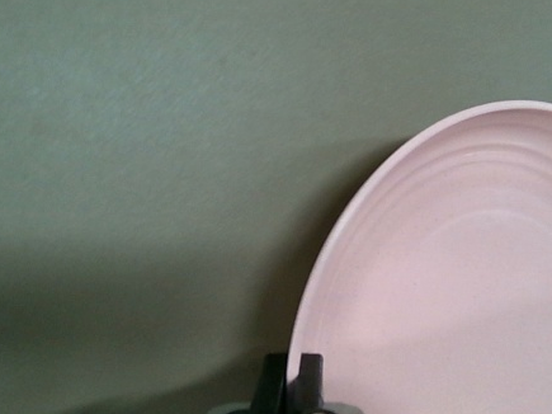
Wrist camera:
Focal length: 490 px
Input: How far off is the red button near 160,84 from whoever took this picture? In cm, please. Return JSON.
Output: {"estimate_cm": null}
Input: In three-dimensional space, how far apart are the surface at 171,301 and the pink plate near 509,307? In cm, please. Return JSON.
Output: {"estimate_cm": 13.2}
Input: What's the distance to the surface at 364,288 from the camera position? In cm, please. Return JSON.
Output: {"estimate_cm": 17.2}
